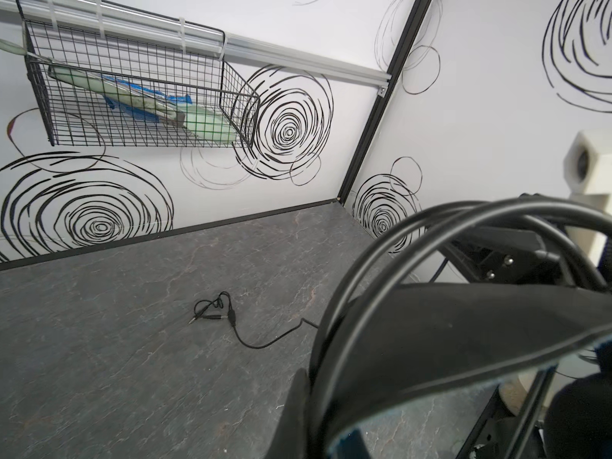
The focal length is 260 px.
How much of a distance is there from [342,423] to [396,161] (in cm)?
86.8

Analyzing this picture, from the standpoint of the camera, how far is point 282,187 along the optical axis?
0.846 meters

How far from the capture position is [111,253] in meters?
0.589

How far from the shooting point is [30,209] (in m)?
0.521

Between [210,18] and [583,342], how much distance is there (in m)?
0.613

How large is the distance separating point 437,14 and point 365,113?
0.287 metres

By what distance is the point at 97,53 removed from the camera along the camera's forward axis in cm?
40.9

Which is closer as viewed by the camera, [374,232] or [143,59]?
[143,59]

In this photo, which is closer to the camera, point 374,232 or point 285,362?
point 285,362

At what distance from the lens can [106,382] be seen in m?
0.423

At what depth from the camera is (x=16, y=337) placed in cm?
43.7

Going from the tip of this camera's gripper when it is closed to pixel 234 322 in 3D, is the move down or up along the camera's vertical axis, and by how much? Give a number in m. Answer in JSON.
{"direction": "down", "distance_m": 0.131}

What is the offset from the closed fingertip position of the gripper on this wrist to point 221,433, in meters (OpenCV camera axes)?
(-0.137, 0.252, 0.317)

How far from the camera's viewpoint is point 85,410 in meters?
0.393

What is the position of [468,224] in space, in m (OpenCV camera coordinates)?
(0.049, -0.001, 0.074)

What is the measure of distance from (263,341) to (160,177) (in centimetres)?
42.5

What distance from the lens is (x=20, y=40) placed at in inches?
14.87

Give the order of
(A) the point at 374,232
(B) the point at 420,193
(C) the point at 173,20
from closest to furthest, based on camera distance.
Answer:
(C) the point at 173,20 → (B) the point at 420,193 → (A) the point at 374,232

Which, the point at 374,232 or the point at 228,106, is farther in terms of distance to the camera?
the point at 374,232

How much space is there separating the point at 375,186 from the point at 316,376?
0.904 meters

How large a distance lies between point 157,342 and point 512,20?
95.9cm

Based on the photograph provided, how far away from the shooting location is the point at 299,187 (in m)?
0.887

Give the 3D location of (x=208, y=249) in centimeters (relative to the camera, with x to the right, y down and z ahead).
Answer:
(-24.5, 4.9, 66.4)

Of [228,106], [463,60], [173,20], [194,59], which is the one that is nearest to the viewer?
[173,20]

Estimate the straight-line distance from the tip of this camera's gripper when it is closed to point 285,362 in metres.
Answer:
0.466

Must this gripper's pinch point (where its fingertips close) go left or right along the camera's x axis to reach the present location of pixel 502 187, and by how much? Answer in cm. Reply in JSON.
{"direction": "right", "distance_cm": 48.5}

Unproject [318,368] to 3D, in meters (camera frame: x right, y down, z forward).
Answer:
(0.004, 0.041, 0.079)
